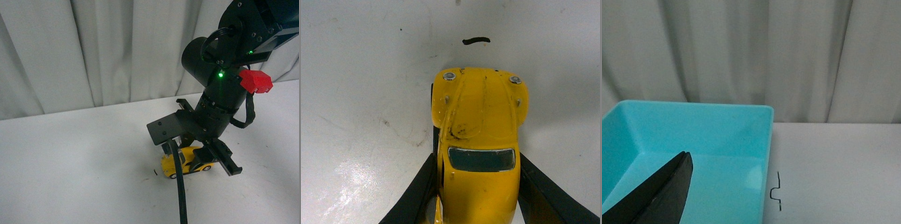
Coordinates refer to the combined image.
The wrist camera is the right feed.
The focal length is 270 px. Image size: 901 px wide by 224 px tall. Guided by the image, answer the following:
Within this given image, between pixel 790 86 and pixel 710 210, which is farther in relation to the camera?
pixel 790 86

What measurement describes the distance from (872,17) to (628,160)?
0.449 m

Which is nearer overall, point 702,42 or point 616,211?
point 616,211

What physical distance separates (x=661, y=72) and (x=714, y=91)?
0.098 meters

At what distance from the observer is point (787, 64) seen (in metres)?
0.465

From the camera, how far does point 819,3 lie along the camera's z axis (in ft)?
1.291

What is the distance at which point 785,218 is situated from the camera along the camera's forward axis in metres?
0.374

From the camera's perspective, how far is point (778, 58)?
18.01 inches

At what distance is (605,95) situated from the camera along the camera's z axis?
52.9 centimetres

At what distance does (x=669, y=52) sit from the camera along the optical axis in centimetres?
45.2

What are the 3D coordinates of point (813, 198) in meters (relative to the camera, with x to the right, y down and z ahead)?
(0.092, 0.127, 0.399)

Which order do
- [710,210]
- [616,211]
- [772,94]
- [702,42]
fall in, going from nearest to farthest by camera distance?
1. [616,211]
2. [710,210]
3. [702,42]
4. [772,94]

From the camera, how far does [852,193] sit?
1.317ft

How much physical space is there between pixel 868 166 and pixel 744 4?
33.3 cm

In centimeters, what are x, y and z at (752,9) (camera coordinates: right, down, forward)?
(0.2, -16.2, 42.0)

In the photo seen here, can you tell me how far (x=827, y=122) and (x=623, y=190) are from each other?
0.382 meters

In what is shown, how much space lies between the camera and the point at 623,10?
0.417 m
